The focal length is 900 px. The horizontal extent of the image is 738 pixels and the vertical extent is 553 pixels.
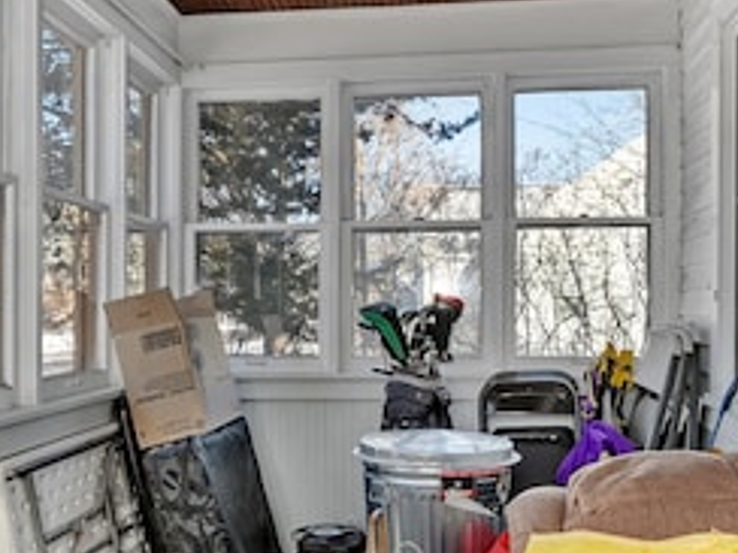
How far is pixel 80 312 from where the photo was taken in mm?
3896

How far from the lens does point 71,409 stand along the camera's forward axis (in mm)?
3464

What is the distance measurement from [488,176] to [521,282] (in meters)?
0.57

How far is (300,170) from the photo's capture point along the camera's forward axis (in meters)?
4.88

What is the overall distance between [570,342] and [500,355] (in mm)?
373

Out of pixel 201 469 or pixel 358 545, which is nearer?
pixel 358 545

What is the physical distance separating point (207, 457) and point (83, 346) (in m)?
0.74

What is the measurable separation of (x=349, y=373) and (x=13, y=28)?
2.31 m

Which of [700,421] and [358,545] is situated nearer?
[358,545]

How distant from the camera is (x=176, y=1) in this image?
4.75 m

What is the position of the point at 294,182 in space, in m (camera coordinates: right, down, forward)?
(-0.40, -0.49, 4.87)

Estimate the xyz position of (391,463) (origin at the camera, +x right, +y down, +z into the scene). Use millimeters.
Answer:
(77, 663, 3089)

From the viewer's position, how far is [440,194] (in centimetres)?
477

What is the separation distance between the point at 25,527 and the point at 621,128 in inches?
136

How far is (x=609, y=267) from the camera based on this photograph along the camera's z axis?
4.70m

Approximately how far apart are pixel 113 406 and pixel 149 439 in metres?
0.30

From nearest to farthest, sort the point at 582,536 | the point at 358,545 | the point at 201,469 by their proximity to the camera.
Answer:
the point at 582,536 → the point at 358,545 → the point at 201,469

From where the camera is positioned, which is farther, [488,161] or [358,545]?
[488,161]

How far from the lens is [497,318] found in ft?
15.2

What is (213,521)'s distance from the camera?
3.74 metres

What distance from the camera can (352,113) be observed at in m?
4.84

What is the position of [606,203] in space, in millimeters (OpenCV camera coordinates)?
(1224, -360, 4710)

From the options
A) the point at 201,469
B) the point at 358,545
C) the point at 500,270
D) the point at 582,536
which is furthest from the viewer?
the point at 500,270
